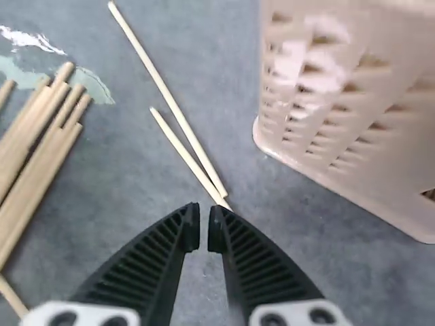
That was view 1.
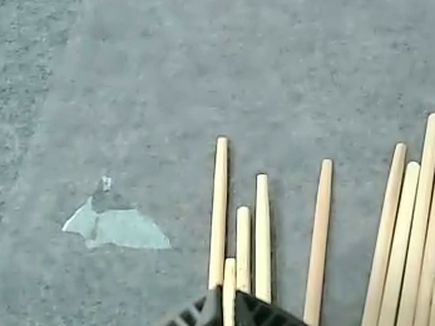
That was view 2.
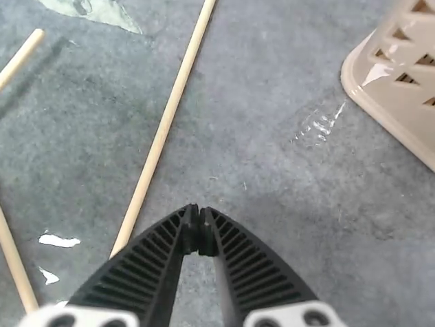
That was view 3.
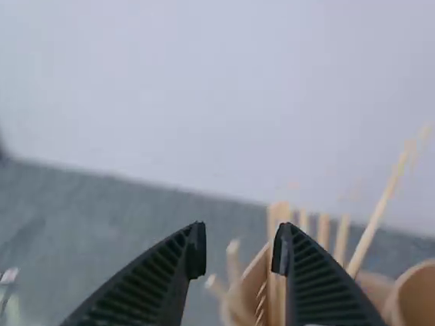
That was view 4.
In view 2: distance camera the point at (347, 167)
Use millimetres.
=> I'd say 234 mm.
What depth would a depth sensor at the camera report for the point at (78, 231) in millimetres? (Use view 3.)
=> I'd say 165 mm.
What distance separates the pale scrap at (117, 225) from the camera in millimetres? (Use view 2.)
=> Roughly 242 mm.
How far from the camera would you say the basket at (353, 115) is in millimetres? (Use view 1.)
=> Roughly 119 mm from the viewpoint.
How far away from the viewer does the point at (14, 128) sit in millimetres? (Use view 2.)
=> It's 285 mm away.
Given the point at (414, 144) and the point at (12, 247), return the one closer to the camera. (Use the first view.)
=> Pretty sure it's the point at (414, 144).
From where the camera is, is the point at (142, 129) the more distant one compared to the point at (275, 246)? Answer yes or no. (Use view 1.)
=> Yes
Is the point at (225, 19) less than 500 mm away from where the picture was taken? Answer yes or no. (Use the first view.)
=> Yes
